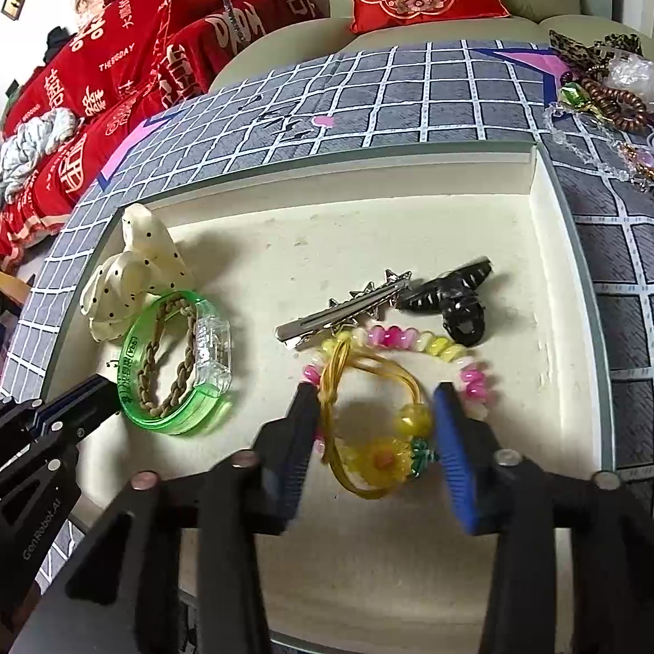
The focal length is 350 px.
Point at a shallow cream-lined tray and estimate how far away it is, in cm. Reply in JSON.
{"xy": [388, 573], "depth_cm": 10.1}
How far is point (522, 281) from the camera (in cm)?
14.7
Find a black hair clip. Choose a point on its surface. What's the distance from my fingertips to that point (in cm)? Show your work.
Where the fingertips would meet: pixel (376, 402), depth ≈ 12.9 cm
Black hair clip: pixel (450, 294), depth ≈ 13.3 cm
Ahead = object depth - fingertip depth = 13.3 - 12.9 = 0.4 cm
Right of the fingertips ≈ 2.9 cm
Down from the fingertips ≈ -4.1 cm
Total distance = sqrt(ahead^2 + right^2 + down^2) = sqrt(0.4^2 + 2.9^2 + (-4.1)^2) = 5.0 cm
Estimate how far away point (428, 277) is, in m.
0.157
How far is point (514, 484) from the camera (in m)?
0.067
